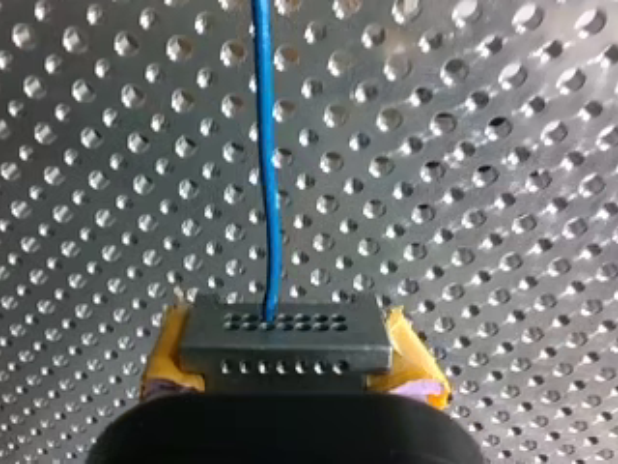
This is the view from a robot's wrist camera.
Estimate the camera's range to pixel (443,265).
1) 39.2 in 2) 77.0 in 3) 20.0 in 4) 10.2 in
4
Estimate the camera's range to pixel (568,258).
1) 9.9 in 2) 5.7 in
1
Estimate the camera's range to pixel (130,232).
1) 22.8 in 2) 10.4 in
2
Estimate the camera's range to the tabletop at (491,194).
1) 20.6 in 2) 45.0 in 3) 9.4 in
3
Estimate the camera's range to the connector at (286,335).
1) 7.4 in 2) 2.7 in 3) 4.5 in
3
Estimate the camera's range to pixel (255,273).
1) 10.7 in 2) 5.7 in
1
